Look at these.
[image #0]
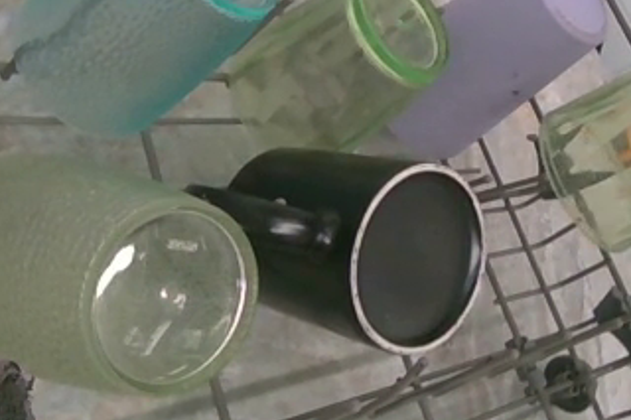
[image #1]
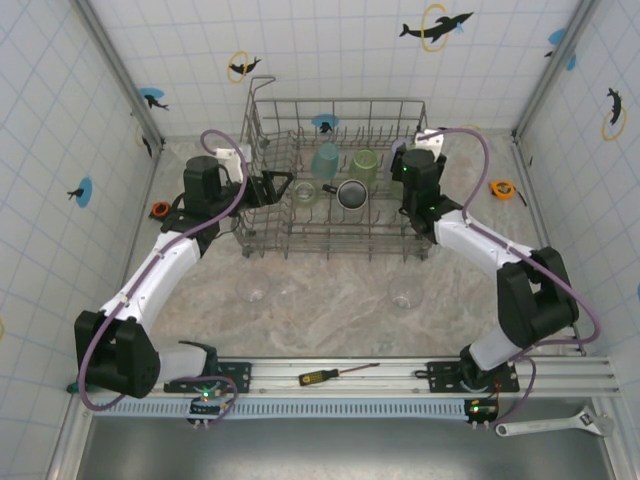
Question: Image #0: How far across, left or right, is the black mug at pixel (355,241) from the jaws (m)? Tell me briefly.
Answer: That's 0.016 m left.

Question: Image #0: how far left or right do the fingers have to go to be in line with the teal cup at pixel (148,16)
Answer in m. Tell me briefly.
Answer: 0.095 m left, roughly.

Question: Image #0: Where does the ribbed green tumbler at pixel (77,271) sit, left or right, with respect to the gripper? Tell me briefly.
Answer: Easy: left.

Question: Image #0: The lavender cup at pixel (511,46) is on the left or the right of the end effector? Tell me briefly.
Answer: Right!

